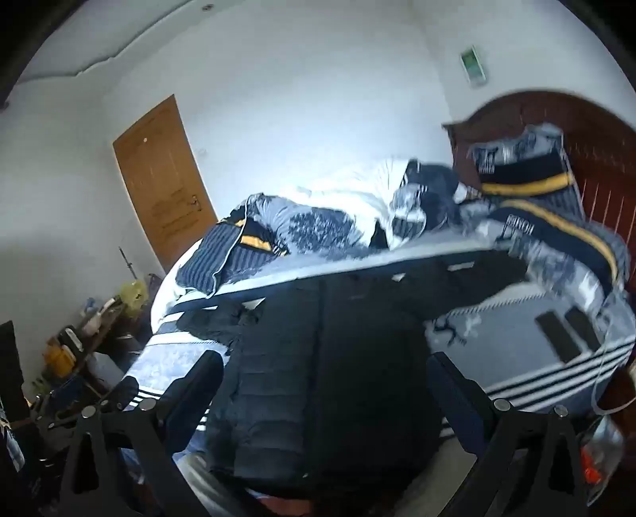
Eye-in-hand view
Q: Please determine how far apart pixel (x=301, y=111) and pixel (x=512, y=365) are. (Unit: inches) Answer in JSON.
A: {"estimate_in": 86.2}
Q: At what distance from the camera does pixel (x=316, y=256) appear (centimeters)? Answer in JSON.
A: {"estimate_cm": 112.4}
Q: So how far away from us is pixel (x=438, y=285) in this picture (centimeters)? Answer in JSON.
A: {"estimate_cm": 62.6}
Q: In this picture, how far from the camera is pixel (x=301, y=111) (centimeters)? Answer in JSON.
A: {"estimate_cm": 172.9}
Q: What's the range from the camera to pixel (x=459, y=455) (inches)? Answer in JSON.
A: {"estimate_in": 11.1}
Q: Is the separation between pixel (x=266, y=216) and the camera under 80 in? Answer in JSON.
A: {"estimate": true}
